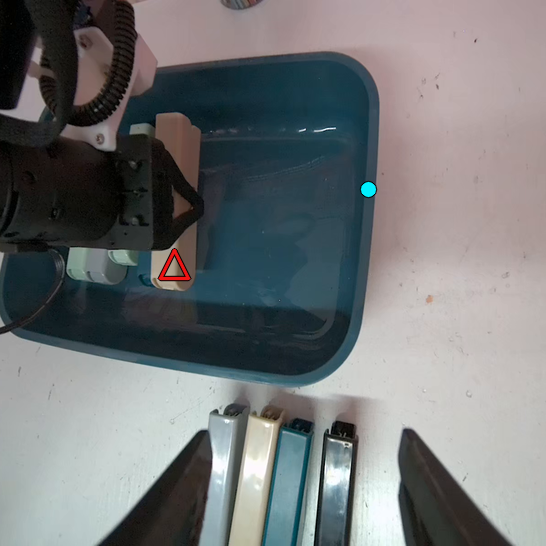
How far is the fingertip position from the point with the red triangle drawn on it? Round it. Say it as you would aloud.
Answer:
twenty-two centimetres
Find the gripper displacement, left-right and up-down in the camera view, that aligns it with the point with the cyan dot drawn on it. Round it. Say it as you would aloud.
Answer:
four centimetres to the right, four centimetres up
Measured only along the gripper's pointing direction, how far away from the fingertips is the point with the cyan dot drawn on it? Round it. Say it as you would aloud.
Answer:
sixteen centimetres
